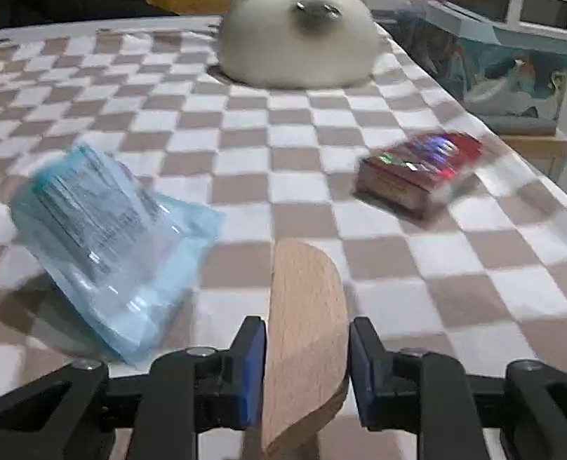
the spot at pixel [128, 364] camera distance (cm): 21
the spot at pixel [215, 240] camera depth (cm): 29
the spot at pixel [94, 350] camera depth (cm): 21
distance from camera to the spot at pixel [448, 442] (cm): 7
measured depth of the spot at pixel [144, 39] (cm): 62
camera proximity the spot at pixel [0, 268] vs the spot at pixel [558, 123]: spot at pixel [0, 268]
